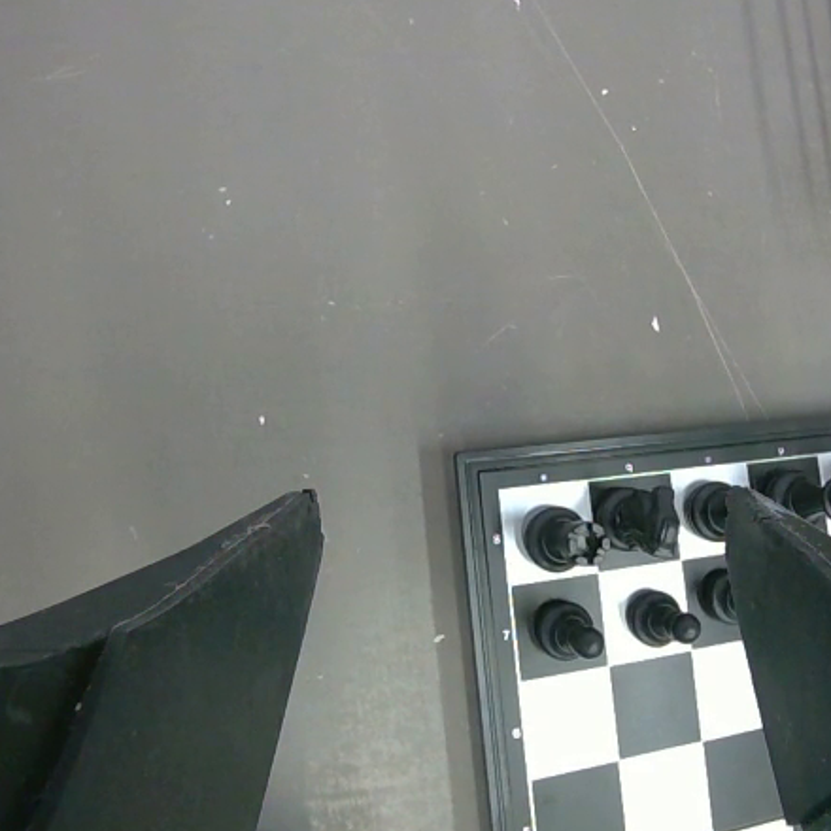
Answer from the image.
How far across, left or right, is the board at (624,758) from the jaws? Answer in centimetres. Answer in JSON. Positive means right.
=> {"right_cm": 4.1}
